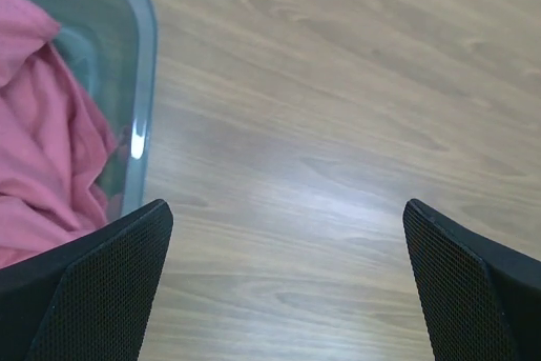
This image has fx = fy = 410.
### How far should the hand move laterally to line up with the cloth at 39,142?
Left 186 mm.

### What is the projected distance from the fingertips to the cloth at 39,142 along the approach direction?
119 mm.

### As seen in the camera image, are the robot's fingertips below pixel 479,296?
No.

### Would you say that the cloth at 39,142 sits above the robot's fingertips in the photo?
Yes.

